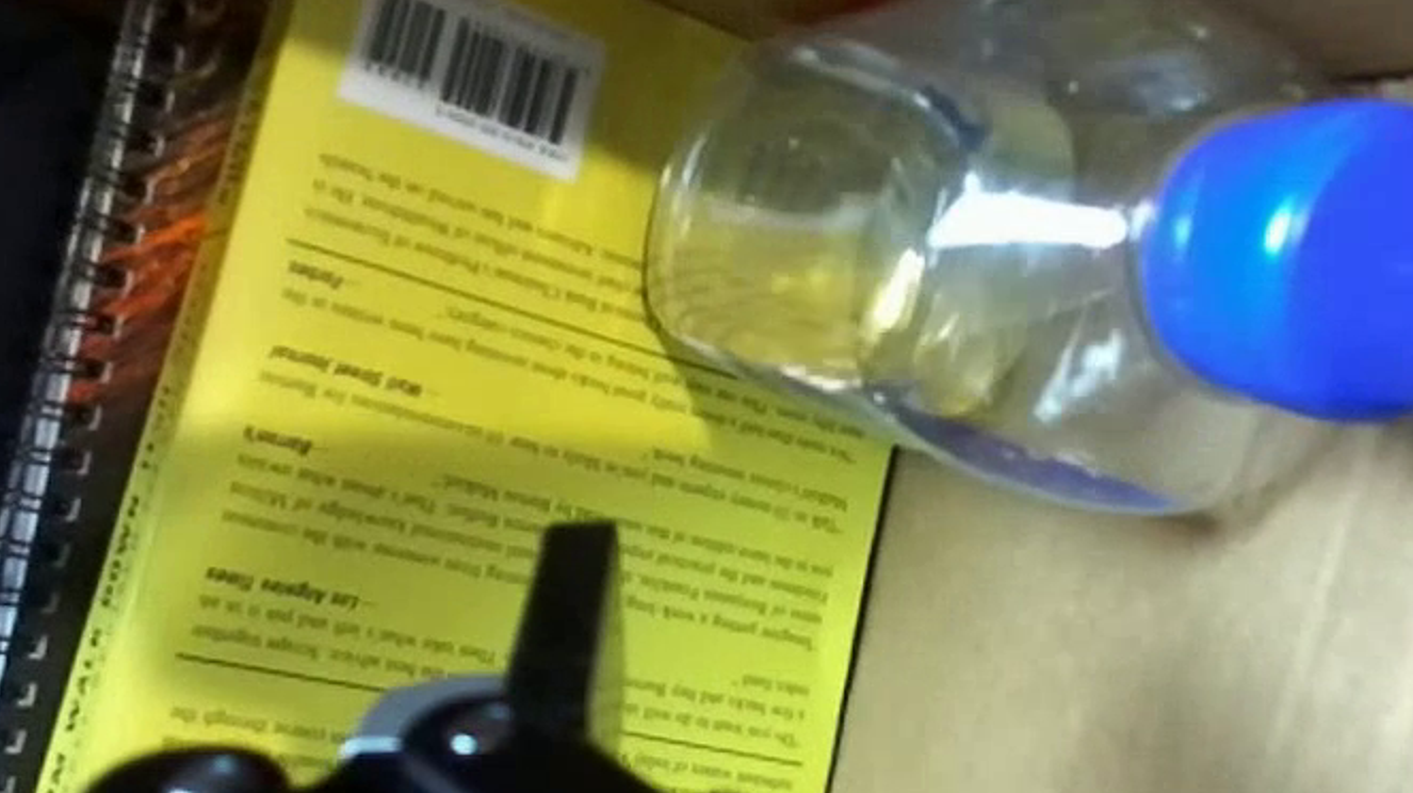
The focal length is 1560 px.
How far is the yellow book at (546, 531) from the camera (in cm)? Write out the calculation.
Real span ≈ 14.0 cm
Edge pixels: (149, 412), (853, 624)
Span in the image = √((853 - 149)² + (624 - 412)²) = 735 px
Depth = focal length × real span / span in the image = 1560 × 14.0 / 735 = 29.7 cm
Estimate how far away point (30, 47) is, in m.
0.29
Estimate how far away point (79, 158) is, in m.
0.29
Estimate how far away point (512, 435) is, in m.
0.29
